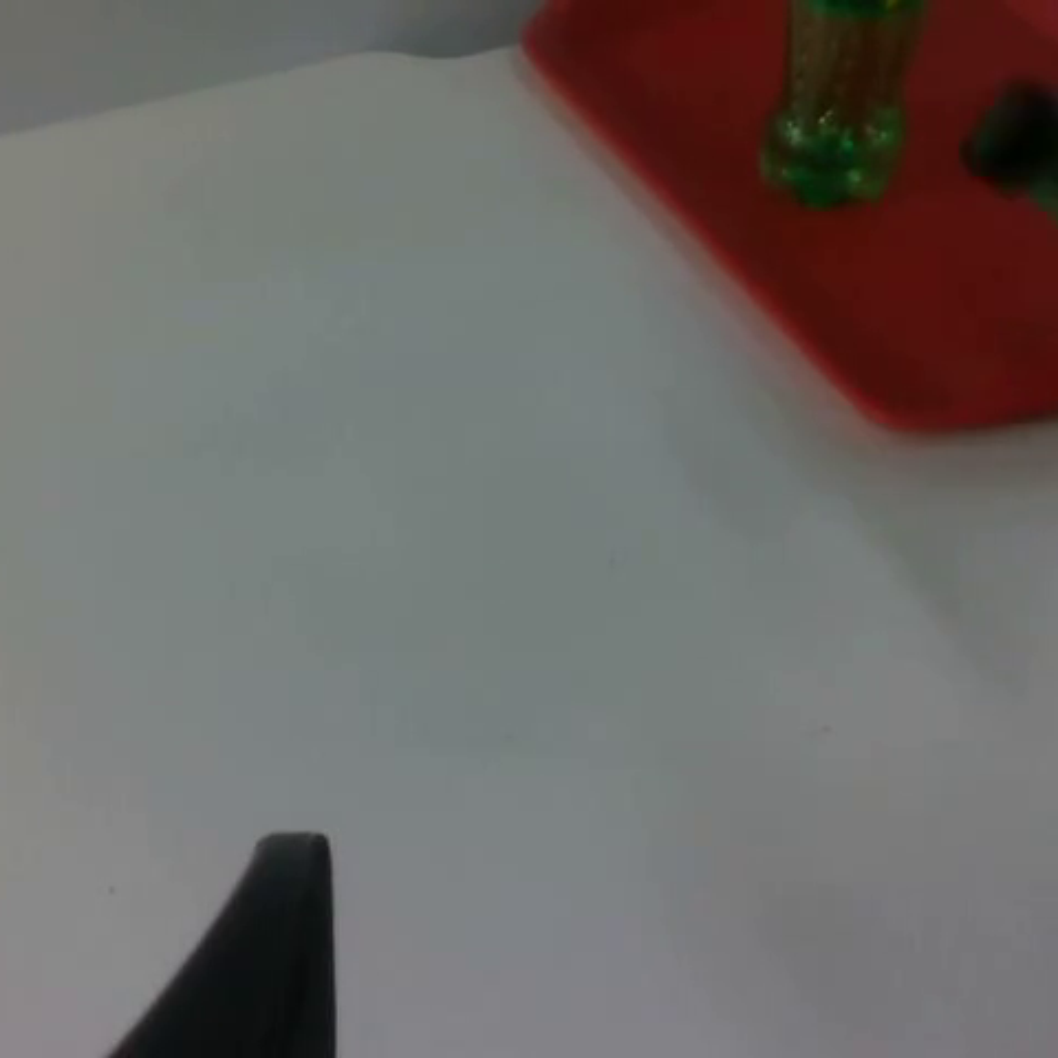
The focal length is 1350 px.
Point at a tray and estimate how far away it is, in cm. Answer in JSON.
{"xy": [920, 296], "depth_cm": 57.9}
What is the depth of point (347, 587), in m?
0.509
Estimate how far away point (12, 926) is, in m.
0.431
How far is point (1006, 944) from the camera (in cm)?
40.0
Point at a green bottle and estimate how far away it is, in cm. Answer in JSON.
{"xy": [832, 148], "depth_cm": 60.3}
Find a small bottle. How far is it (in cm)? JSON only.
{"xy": [1012, 148], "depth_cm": 36.7}
